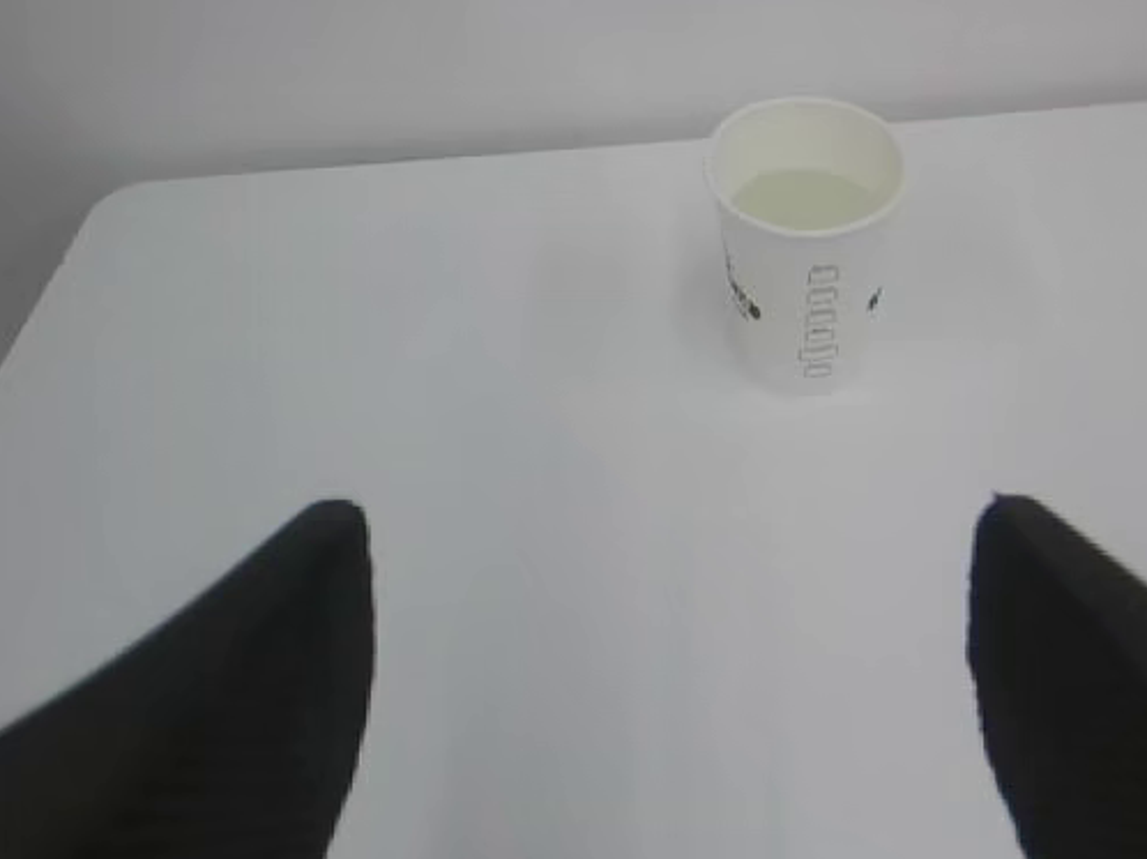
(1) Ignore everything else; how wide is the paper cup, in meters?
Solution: That'd be about 0.06 m.
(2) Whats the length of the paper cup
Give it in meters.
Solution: Roughly 0.13 m.
